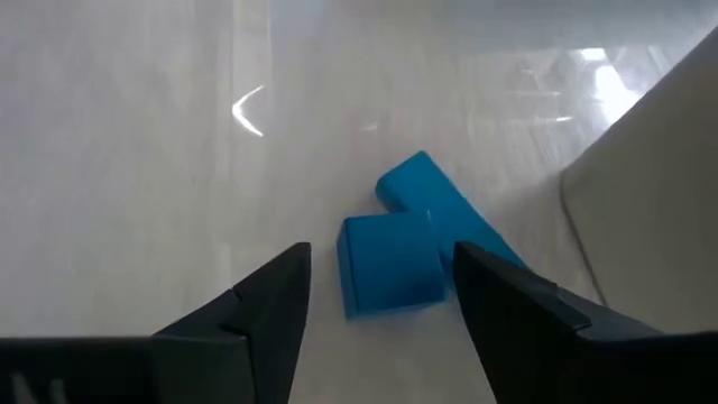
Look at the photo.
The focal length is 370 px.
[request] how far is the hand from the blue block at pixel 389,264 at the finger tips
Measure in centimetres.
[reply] 0.4 centimetres.
